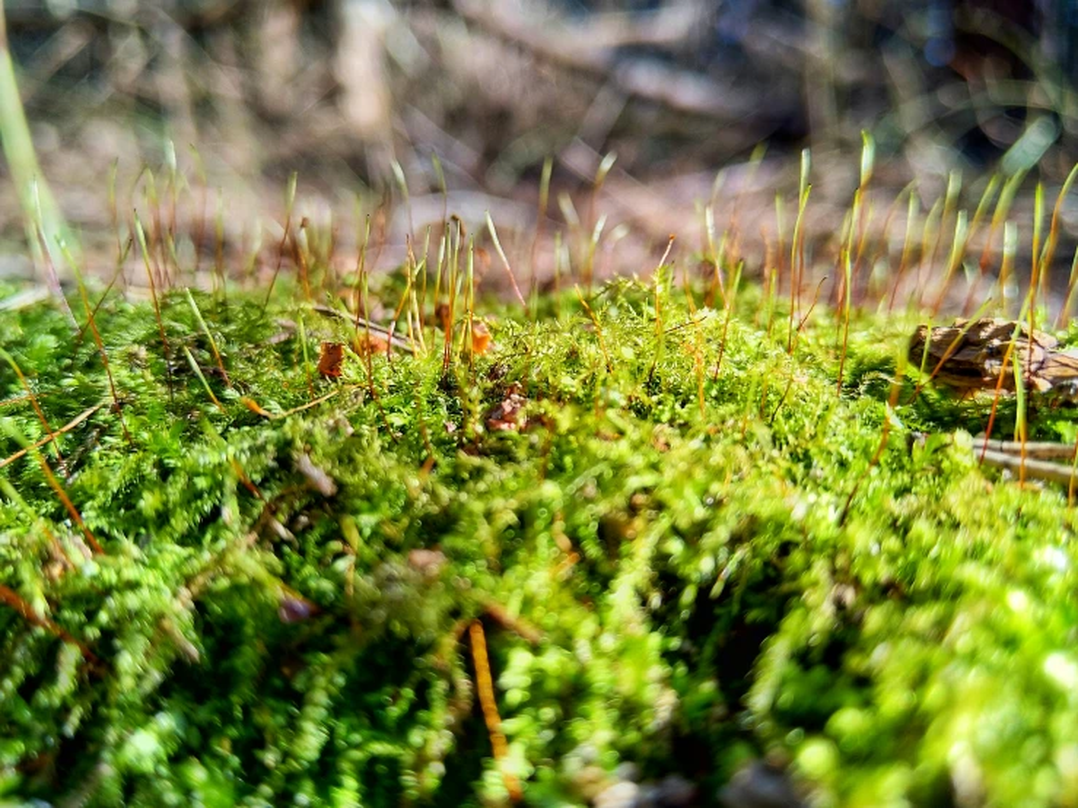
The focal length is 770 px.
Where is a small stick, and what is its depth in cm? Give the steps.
Location: (492, 708)
Opposite edges: (471, 623), (514, 801)
Apparent size = sqrt((514 - 471)**2 + (801 - 623)**2) = 183 px
Actual size ~ 1.4 cm
Depth = focal length * actual size / apparent size = 770 * 1.4 / 183 = 5.9 cm
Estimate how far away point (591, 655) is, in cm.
6.0
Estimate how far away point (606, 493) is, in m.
0.068
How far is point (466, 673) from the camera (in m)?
0.060
